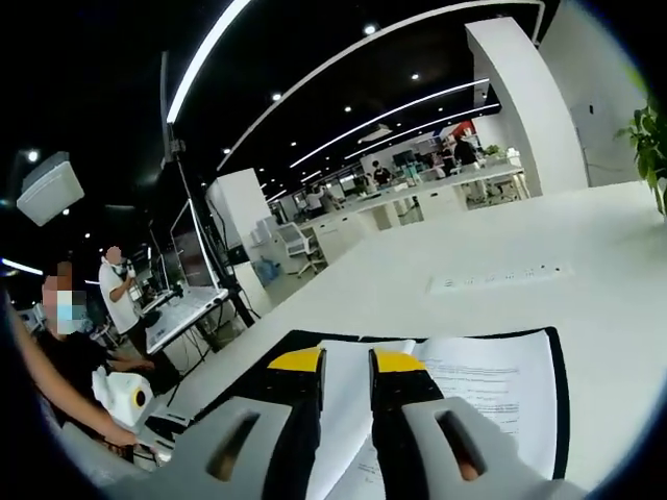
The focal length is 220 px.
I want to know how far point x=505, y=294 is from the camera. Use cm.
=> 28.5 cm
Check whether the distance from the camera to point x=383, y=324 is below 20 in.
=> yep
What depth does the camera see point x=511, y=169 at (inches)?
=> 66.0 in
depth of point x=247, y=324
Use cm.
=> 66.6 cm
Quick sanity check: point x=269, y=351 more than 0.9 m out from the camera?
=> nope
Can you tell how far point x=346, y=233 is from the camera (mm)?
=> 2788 mm
